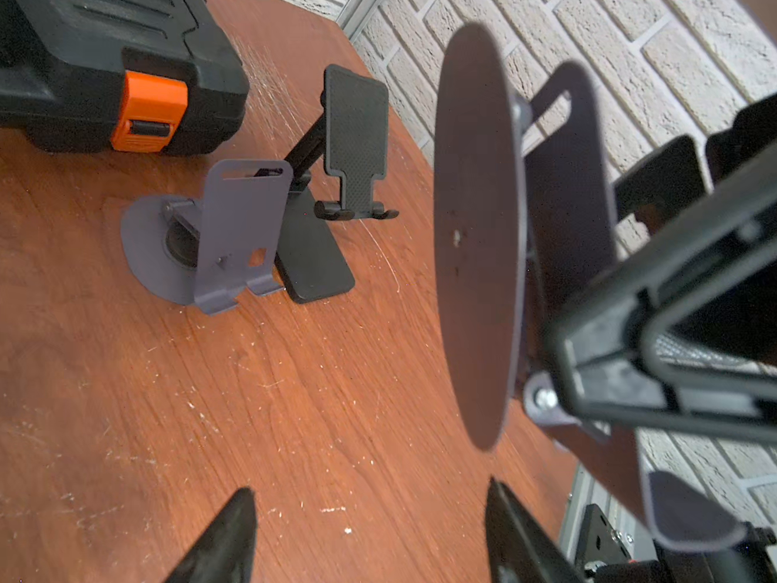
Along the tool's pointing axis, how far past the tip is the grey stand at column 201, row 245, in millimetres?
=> 136 mm
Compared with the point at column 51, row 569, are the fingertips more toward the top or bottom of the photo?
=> top
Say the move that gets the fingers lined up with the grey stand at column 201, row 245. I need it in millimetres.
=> 94 mm to the left, 3 mm up
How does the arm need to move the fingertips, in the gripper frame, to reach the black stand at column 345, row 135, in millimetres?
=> 20 mm to the left, 43 mm up, 225 mm forward
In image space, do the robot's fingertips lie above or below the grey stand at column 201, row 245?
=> below
